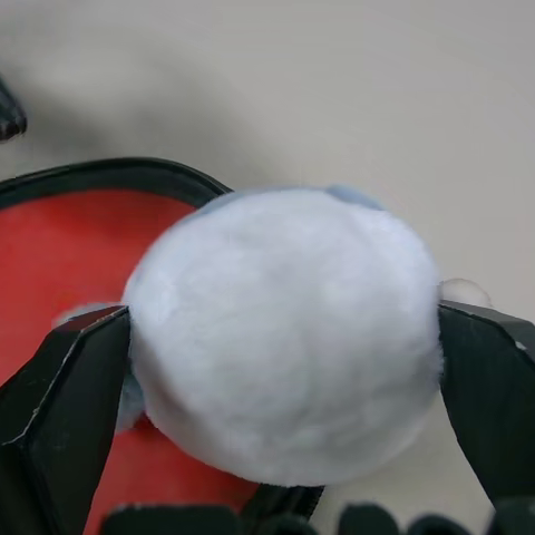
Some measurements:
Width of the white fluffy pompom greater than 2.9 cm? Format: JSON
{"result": true}

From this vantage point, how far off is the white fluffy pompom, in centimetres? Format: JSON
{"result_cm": 8.1}

